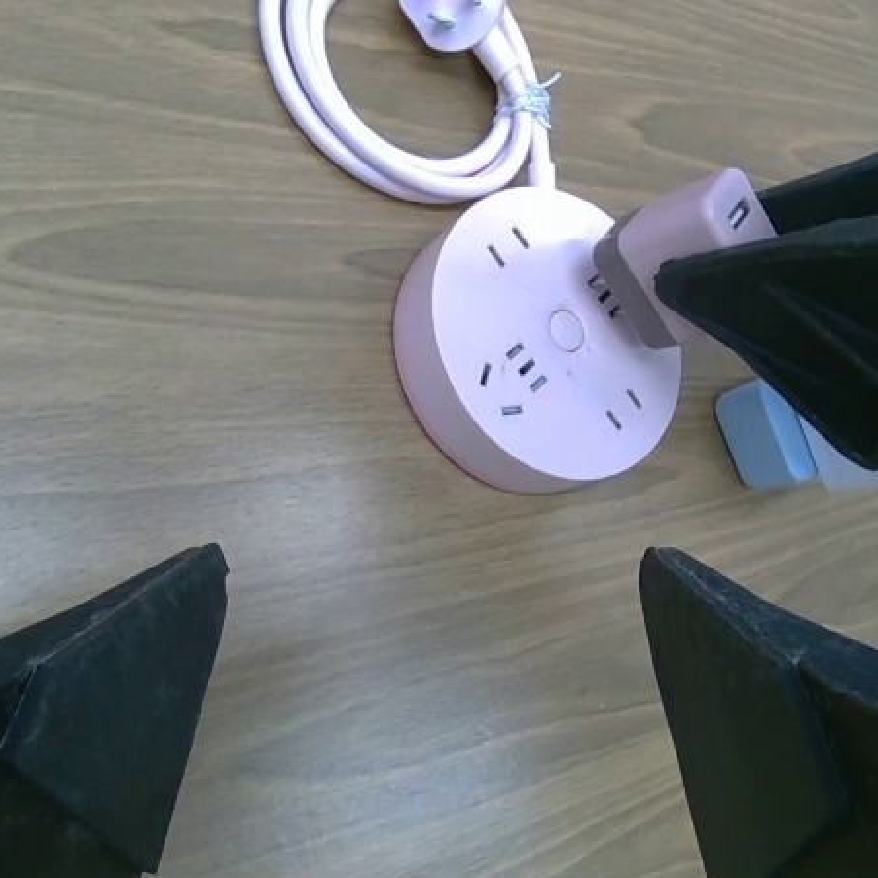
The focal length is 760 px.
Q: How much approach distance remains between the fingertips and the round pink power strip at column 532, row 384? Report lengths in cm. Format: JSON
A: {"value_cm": 9.2}
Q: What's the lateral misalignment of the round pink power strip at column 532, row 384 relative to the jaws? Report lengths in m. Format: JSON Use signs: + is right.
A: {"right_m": 0.028}
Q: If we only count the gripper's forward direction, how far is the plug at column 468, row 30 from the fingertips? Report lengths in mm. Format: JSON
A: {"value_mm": 202}
